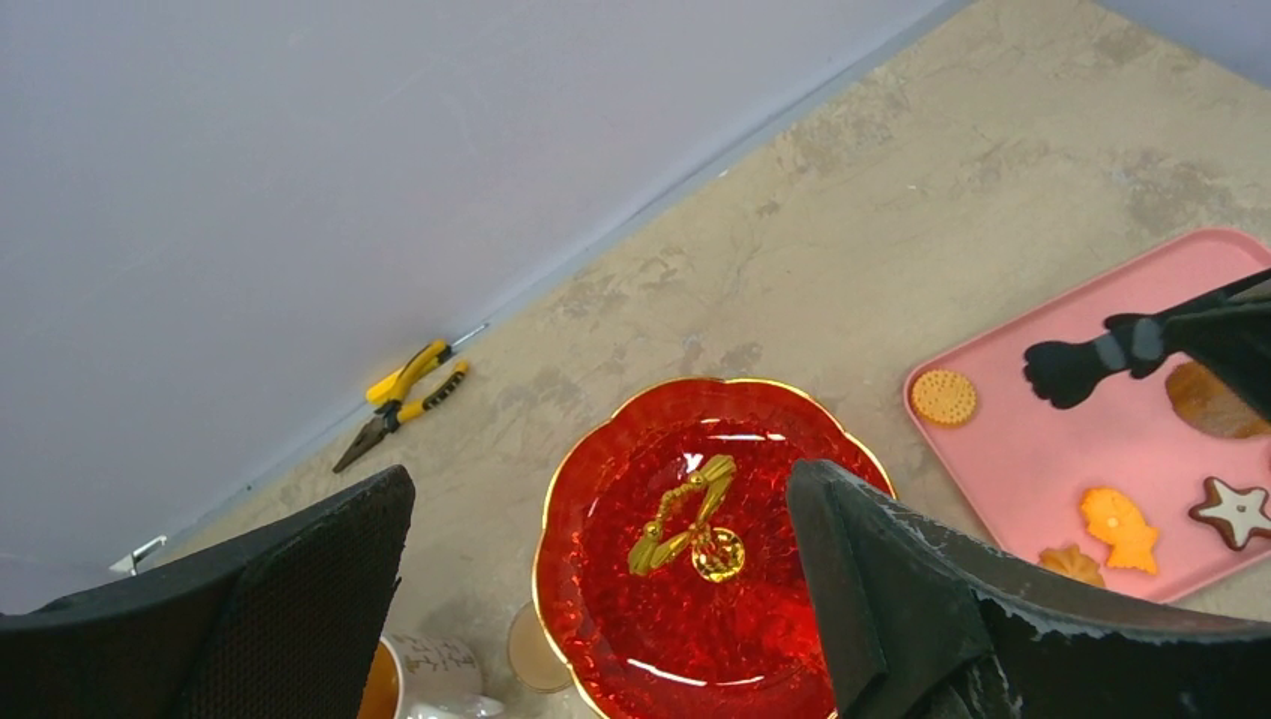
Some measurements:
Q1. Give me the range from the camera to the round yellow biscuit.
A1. about 509 millimeters

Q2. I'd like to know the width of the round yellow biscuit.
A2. about 50 millimeters

